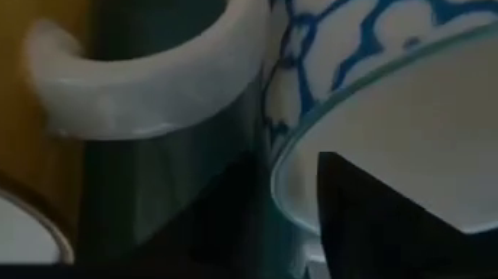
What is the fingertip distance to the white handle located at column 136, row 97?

That's about 5.2 cm.

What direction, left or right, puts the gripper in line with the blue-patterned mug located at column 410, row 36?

Easy: right.

